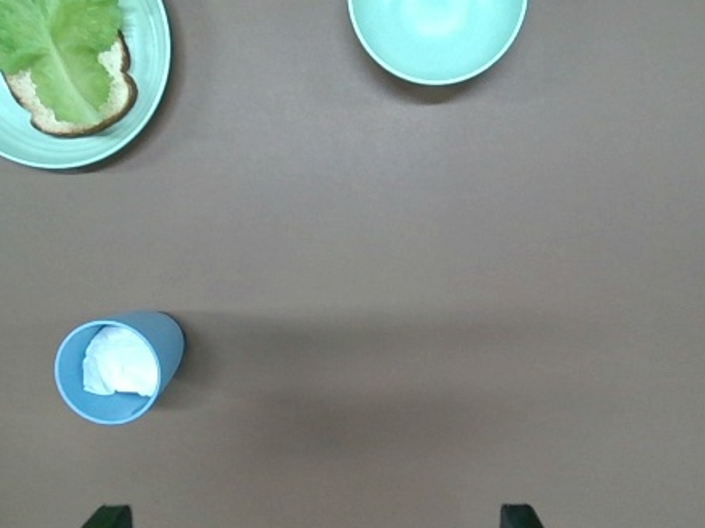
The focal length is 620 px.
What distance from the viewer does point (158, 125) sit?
539mm

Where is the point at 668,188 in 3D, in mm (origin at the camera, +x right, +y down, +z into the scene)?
(275, -65, 538)

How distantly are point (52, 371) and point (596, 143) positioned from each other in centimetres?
52.5

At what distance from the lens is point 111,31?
513 mm

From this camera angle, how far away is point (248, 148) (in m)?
0.540

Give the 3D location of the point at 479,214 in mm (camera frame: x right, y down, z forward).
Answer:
(110, -43, 543)

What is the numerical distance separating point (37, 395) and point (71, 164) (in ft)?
0.711

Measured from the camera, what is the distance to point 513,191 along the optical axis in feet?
1.773

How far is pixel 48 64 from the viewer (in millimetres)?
501

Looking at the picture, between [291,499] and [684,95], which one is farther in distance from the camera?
[291,499]

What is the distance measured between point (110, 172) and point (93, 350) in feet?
0.519

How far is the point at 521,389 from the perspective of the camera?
0.560 metres

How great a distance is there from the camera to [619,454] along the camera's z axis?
56.5 centimetres

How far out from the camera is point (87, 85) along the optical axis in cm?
50.6

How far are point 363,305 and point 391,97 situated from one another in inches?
7.15

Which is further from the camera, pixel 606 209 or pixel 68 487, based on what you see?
pixel 68 487

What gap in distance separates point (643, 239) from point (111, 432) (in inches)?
20.11

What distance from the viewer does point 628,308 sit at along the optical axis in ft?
1.805

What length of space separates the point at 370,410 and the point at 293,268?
147 mm

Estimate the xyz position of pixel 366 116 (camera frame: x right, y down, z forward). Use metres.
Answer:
(0.012, -0.126, 0.535)
